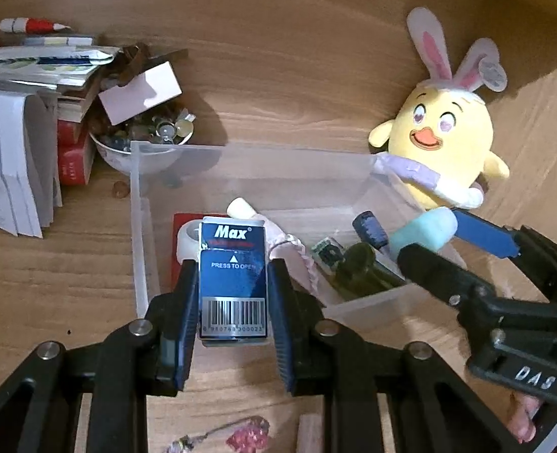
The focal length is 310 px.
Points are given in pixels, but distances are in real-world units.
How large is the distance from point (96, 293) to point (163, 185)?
0.358ft

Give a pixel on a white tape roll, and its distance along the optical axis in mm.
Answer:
(188, 239), 217 mm

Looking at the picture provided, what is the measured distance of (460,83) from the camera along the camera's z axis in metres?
0.349

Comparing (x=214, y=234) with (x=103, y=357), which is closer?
(x=103, y=357)

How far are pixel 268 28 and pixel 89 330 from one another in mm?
344

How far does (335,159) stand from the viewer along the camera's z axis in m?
0.307

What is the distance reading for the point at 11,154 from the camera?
0.148m

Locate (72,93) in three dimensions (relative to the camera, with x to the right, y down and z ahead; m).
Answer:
(-0.163, -0.104, 0.191)

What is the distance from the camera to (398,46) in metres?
0.359

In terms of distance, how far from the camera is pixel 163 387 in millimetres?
65

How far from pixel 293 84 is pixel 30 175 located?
0.314 metres

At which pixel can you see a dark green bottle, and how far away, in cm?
[362, 269], 24.3 cm

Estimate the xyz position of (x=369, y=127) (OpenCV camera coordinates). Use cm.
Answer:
(14.6, -15.0, 45.3)

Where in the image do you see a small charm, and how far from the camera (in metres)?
[248,439], 0.169 metres

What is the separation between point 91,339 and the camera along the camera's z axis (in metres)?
0.178

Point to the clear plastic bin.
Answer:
(139,228)

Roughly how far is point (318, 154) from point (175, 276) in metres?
0.173

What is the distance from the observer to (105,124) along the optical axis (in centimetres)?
24.6

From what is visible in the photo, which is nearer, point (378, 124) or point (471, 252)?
point (471, 252)

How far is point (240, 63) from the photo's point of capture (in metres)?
0.320

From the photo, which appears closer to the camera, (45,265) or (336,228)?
(45,265)
